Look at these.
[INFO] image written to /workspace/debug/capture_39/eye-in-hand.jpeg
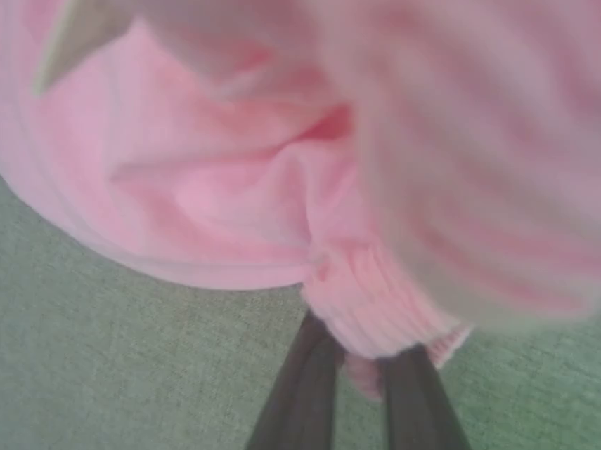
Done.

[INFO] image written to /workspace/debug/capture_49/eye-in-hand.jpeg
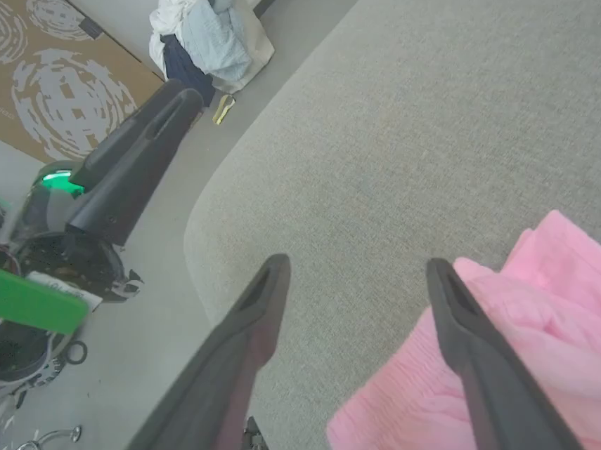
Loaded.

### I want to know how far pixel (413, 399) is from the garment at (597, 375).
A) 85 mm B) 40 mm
A

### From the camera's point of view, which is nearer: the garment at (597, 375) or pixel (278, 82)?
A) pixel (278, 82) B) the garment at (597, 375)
B

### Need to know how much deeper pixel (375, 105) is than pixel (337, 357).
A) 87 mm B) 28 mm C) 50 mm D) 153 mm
A

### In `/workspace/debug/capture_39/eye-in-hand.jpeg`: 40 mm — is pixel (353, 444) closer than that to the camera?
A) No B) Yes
A

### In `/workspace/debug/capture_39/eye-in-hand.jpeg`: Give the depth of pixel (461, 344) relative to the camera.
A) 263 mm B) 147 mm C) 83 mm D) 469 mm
C

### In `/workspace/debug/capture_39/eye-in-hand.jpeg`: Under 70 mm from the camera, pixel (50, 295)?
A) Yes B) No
B

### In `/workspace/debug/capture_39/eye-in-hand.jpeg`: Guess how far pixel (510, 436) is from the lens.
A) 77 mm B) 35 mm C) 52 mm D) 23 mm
A

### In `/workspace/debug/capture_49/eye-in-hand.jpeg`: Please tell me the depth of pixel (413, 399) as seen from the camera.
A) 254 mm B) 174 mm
B

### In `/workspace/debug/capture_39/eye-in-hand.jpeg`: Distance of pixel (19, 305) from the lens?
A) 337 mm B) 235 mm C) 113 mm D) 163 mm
D

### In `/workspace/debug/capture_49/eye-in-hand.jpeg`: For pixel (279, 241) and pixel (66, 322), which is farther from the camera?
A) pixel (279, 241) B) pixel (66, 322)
A

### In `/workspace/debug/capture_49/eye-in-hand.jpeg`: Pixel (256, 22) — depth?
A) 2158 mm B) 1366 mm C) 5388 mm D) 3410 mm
B

